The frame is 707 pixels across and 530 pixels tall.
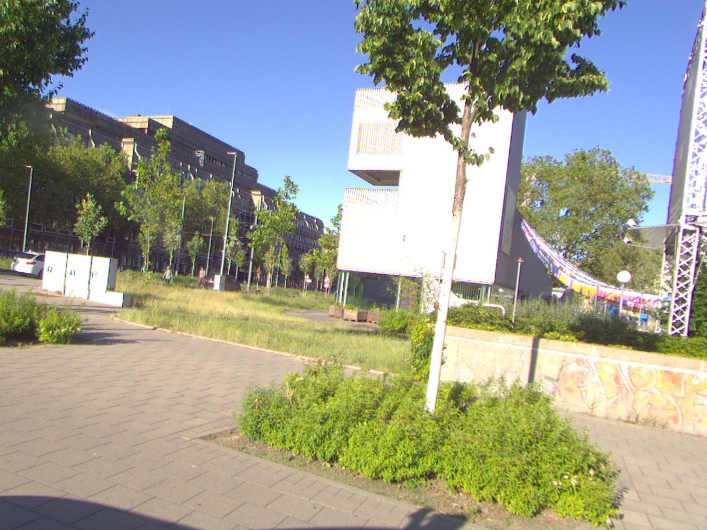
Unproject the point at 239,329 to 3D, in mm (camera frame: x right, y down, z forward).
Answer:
(-2425, 1318, 11883)

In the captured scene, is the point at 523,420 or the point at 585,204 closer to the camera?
the point at 523,420

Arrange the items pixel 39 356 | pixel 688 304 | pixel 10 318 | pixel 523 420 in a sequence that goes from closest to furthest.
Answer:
pixel 523 420, pixel 39 356, pixel 10 318, pixel 688 304

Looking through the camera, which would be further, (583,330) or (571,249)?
(571,249)

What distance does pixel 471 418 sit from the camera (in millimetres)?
6147

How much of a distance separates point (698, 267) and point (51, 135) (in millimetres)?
15131

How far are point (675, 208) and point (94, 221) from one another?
36.3m

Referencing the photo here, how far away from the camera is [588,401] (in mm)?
8356

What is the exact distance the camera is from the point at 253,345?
10.7m

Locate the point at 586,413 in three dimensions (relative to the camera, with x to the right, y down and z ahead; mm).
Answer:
(3183, 1996, 8316)

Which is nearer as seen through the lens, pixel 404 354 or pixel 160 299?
pixel 404 354

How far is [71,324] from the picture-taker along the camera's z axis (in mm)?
8168

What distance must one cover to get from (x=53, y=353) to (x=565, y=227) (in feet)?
223

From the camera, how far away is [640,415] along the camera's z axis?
8.09 m

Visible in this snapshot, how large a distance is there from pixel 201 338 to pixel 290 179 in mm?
27983

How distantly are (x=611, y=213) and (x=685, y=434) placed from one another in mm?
63461

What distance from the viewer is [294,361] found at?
957 centimetres

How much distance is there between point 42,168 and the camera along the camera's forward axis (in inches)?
2663

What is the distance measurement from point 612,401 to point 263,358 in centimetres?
514

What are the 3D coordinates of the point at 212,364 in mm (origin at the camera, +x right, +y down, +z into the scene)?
(-2051, 1396, 8110)

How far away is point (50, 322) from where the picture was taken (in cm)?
800

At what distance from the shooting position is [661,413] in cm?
801

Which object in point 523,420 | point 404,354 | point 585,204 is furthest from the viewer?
point 585,204
